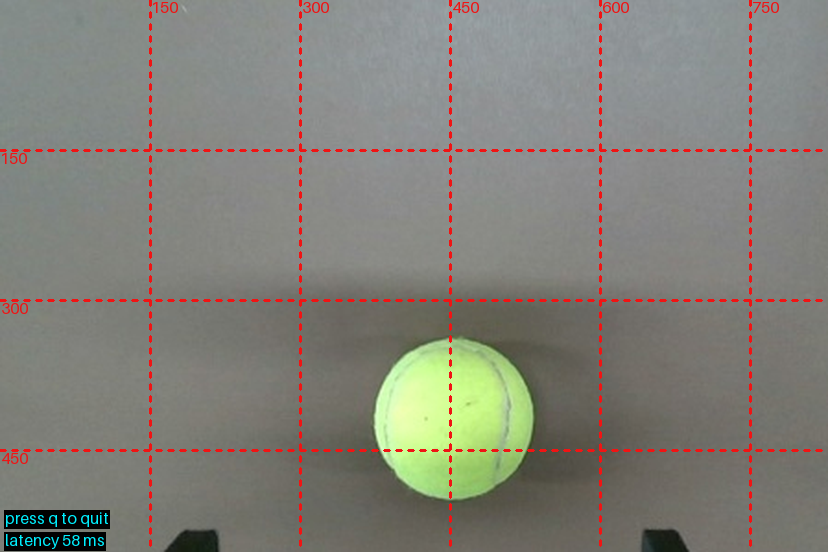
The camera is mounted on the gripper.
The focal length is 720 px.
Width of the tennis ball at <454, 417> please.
6.5 centimetres.
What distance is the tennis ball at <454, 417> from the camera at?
27.5 centimetres.
